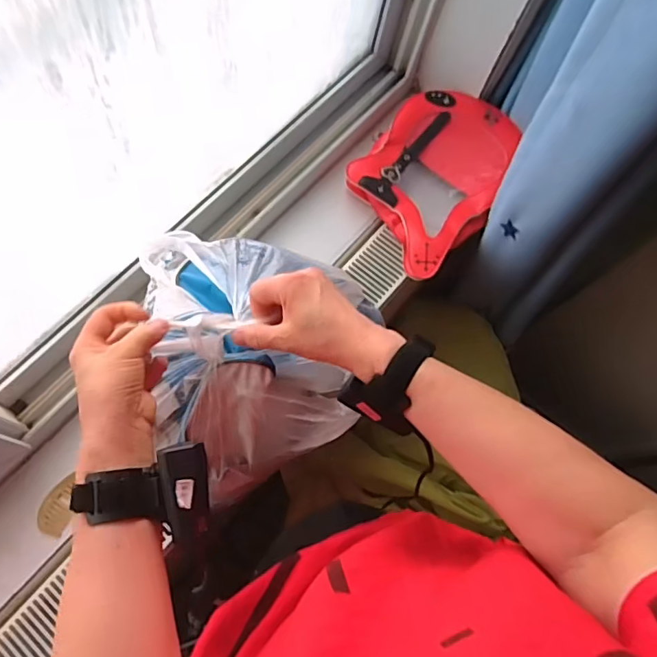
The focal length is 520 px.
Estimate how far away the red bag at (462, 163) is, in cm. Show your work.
Edge pixels: (521, 133), (402, 263)
Actual size ≈ 31.0 cm
Apparent size = √((521 − 402)² + (263 − 133)²) = 176 px
Distance from the camera = focal length × actual size / apparent size = 520 × 31.0 / 176 = 91.6 cm
